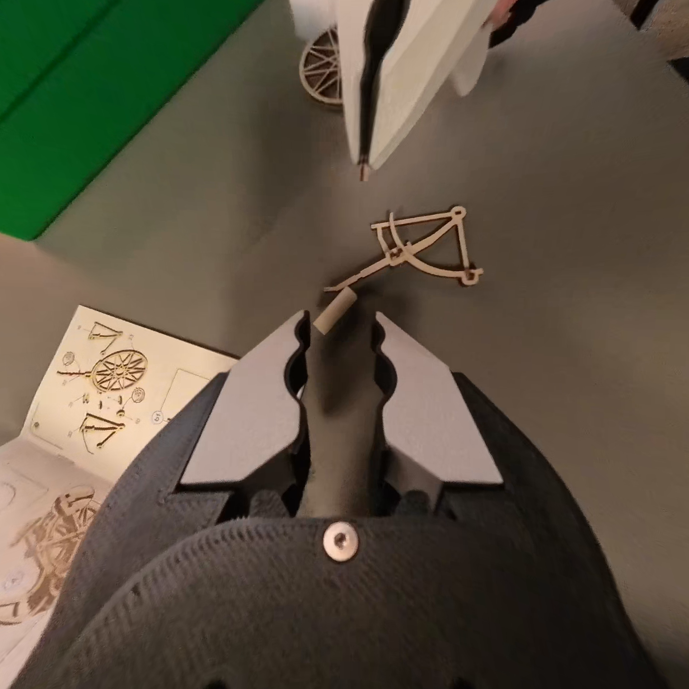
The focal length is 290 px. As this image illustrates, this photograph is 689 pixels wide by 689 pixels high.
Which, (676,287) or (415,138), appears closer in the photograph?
(676,287)

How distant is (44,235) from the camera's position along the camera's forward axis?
0.677 ft

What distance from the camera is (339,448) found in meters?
0.146

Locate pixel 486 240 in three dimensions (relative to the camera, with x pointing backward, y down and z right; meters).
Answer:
(-0.153, -0.055, 0.075)

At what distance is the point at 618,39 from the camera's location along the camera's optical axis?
0.159 m

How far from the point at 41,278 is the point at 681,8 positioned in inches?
66.25

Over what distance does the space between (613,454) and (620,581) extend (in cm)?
4.9

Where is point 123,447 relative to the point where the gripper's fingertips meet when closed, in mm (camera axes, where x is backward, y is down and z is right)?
(-13, 74, -126)

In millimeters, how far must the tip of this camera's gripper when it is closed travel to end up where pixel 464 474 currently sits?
101

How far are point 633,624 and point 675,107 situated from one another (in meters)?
0.241

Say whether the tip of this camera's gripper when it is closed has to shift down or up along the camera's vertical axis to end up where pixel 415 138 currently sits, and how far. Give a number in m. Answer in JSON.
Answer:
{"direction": "up", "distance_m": 0.106}

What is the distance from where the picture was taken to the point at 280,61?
0.650 feet

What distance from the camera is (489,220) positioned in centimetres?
15.4

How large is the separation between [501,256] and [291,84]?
0.587ft

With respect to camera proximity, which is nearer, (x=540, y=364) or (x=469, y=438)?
(x=469, y=438)

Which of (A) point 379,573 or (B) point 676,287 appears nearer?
(A) point 379,573

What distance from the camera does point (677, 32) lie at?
853 millimetres

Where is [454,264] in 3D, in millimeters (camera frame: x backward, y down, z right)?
(-153, -43, 59)

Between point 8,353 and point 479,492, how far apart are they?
0.938 ft

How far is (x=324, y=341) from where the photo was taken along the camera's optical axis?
0.158 metres

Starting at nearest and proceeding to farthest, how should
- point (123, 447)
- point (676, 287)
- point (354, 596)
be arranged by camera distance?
1. point (354, 596)
2. point (676, 287)
3. point (123, 447)

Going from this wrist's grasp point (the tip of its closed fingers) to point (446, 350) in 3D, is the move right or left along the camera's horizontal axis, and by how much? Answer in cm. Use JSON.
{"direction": "right", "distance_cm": 5.2}

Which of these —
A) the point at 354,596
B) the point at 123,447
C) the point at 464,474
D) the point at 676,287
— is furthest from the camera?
the point at 123,447

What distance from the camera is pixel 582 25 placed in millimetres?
165

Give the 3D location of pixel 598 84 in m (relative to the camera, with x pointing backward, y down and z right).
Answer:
(-0.157, -0.141, 0.138)

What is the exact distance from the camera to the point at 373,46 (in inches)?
3.81
